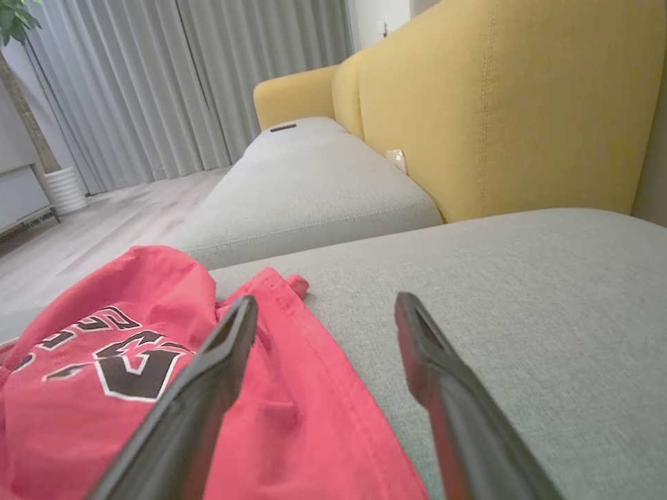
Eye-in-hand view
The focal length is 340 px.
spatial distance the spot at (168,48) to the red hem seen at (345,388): 390 cm
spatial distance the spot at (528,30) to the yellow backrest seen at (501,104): 9 cm
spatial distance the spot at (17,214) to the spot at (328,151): 246 cm
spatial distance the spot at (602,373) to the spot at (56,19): 445 cm
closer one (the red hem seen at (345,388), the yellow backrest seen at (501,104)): The red hem
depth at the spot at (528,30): 49 cm
